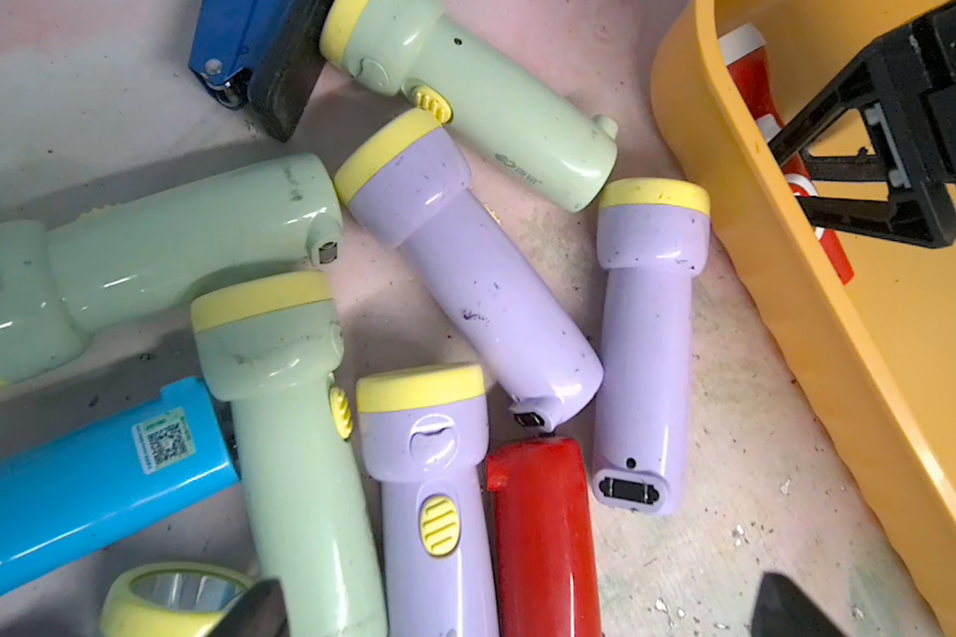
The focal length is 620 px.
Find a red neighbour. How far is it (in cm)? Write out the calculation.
Pixel: (550, 581)
Opposite edges: (498, 598), (598, 592)
Span in pixels = sqrt((598 - 498)**2 + (598 - 592)**2) = 100 px
Physical span ~ 3.5 cm
Distance = focal length * physical span / span in pixels = 620 * 3.5 / 100 = 21.7 cm
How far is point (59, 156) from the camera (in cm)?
22.7
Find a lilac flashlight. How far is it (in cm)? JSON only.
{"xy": [440, 551], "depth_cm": 20.3}
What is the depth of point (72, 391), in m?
0.216
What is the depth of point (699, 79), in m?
0.242
